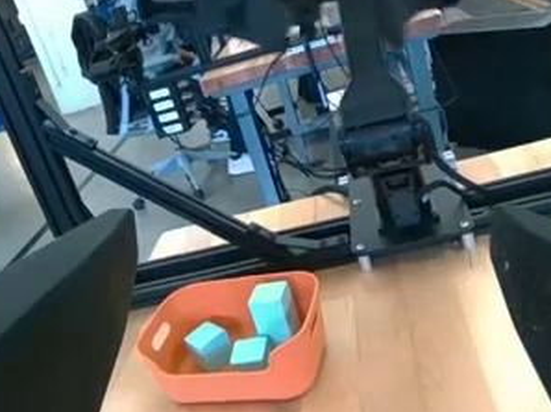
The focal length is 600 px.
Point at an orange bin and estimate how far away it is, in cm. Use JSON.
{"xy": [215, 300], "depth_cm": 55.5}
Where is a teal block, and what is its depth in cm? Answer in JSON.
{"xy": [272, 302], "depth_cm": 49.8}
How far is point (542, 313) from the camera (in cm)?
9.0
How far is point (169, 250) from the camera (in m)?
0.772
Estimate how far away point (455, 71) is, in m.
2.557
